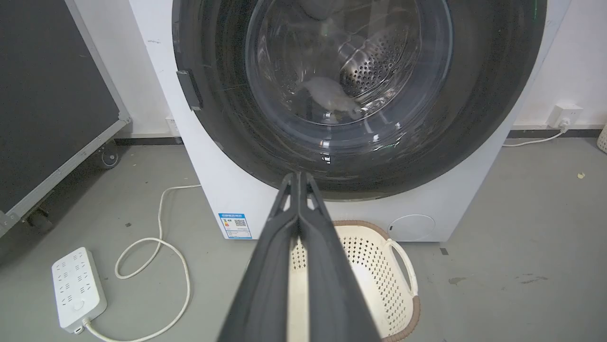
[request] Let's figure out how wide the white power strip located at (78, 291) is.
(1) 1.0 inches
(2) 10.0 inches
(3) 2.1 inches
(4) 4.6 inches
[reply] 4
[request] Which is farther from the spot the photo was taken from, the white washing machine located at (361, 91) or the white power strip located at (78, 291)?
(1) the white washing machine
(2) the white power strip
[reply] 2
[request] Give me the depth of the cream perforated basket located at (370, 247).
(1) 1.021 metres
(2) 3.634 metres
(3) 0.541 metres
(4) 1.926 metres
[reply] 3
